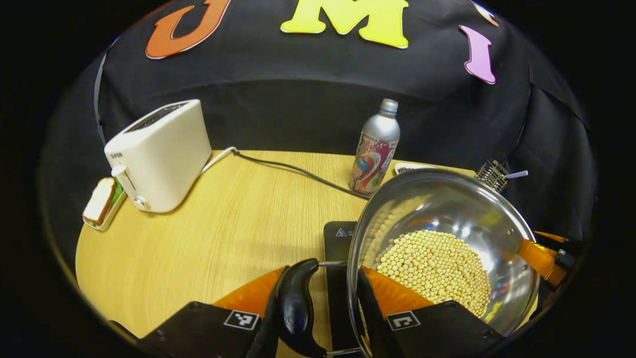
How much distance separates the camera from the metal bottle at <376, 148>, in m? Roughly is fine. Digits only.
0.26
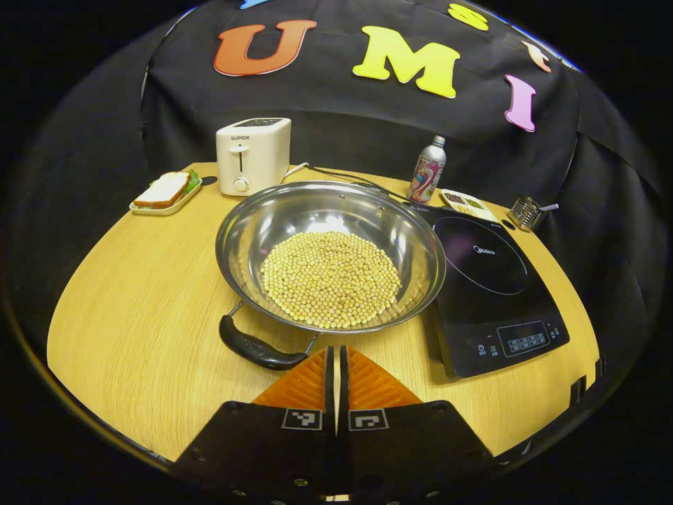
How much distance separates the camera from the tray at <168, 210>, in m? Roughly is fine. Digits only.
0.32
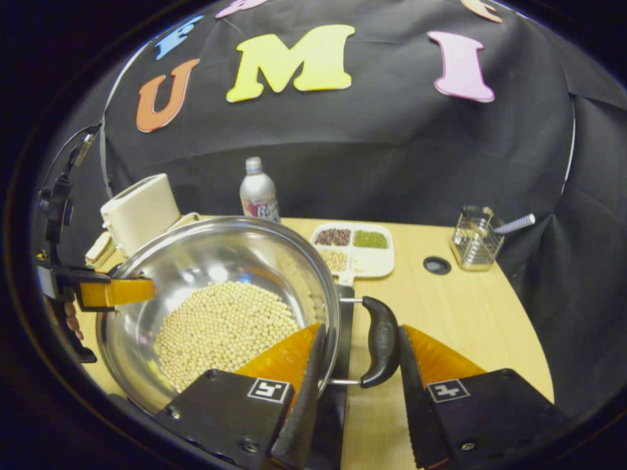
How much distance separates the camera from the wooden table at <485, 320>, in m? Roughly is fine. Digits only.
0.22
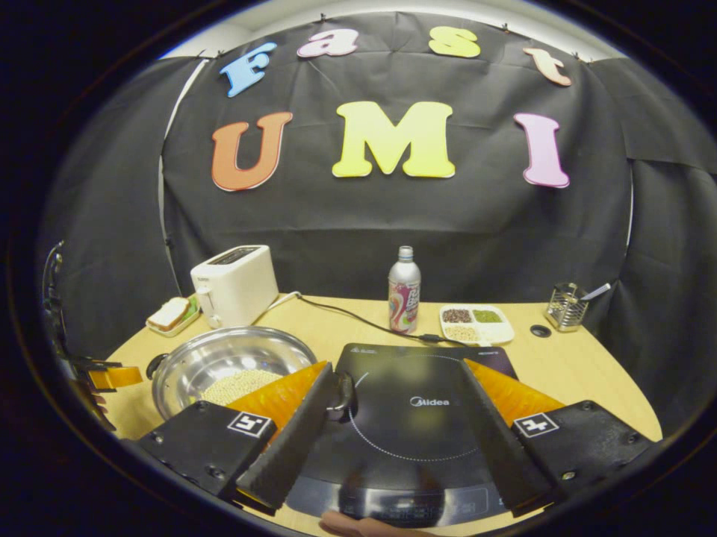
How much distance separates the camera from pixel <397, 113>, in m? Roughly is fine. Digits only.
0.59
